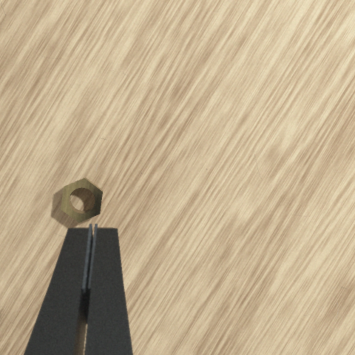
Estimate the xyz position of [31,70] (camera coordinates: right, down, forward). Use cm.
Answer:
(-7.3, -5.4, 18.6)

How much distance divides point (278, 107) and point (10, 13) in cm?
14.7

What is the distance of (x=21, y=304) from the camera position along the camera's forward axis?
0.190 m

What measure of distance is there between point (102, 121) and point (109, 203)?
0.042 metres

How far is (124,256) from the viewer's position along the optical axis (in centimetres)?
20.0

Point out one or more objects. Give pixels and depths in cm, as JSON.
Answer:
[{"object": "nut", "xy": [76, 212], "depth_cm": 18.4}]

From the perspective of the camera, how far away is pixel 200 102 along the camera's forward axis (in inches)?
8.02

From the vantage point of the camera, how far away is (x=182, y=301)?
8.13 inches

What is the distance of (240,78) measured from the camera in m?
0.207

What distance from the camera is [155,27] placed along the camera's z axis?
0.647 feet

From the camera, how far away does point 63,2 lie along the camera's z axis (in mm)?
188

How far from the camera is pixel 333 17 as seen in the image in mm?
215

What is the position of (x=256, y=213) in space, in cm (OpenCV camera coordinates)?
(4.2, 1.9, 21.2)

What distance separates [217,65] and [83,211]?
10.3cm
